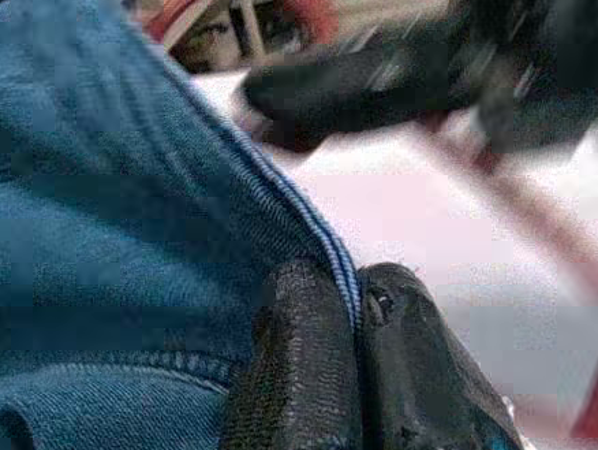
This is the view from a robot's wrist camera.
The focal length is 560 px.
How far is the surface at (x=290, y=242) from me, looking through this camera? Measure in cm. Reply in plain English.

Looking through the camera, the surface at (x=290, y=242) is about 9.3 centimetres away.

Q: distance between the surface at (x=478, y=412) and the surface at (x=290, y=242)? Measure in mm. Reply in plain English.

Between the surface at (x=478, y=412) and the surface at (x=290, y=242), the distance is 43 millimetres.

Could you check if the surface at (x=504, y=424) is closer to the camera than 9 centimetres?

yes

